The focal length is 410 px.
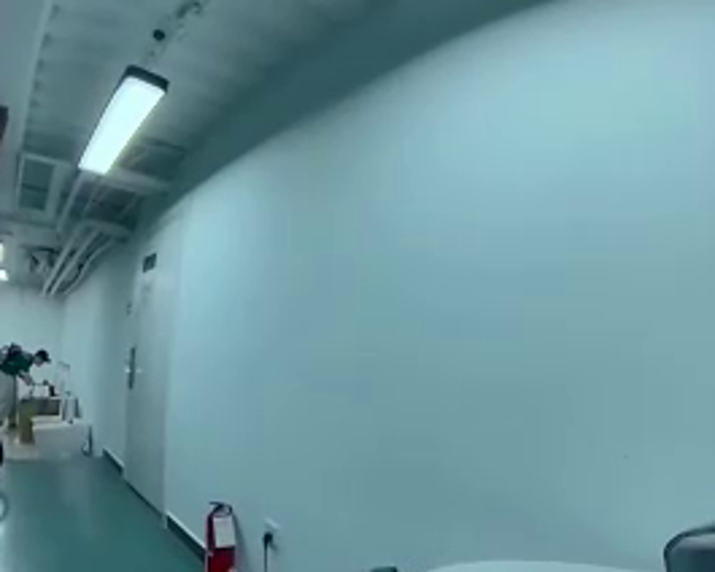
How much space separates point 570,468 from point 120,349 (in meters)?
3.935

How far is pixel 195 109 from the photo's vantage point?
2.624m

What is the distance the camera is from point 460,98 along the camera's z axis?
123.2 cm

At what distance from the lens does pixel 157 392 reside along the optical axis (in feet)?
8.689

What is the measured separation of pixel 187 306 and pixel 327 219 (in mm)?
1330

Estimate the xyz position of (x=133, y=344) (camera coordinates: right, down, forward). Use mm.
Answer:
(-1910, 433, 3258)

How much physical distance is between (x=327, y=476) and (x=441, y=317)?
0.687 meters

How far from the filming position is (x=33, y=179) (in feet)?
10.586

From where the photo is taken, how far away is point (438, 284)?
1.136 m

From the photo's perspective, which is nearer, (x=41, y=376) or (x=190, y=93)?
(x=190, y=93)

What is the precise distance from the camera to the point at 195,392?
7.175 feet

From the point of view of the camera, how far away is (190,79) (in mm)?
2305

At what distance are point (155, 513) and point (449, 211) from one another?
2871 millimetres

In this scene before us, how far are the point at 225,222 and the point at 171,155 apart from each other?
1378mm

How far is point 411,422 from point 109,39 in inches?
94.43

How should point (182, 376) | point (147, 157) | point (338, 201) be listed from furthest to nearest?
point (147, 157), point (182, 376), point (338, 201)

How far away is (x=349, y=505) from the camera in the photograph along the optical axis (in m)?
1.199

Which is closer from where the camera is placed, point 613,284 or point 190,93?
point 613,284

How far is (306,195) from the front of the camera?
1.721 meters

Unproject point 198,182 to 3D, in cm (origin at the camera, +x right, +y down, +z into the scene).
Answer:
(-106.8, -72.1, 273.6)

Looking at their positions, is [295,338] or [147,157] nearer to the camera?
[295,338]

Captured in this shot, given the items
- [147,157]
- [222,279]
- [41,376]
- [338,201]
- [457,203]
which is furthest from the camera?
[41,376]

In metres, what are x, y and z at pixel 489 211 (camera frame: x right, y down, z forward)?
(0.347, -0.206, 1.068)
